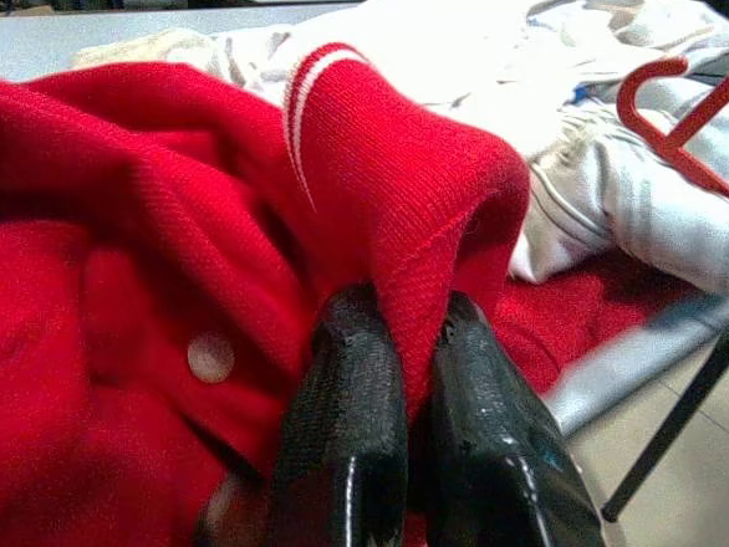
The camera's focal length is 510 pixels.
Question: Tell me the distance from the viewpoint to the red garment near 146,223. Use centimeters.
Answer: 10.7 centimetres

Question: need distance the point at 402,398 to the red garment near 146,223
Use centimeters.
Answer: 7.2 centimetres

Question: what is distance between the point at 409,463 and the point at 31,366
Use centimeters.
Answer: 7.3 centimetres

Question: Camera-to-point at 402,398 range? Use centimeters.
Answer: 6.3 centimetres

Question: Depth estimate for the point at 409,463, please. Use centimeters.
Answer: 6.8 centimetres

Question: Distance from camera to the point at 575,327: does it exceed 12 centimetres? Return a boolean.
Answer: True

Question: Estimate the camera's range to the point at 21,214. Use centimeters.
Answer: 11.1 centimetres

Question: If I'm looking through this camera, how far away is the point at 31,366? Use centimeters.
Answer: 9.3 centimetres

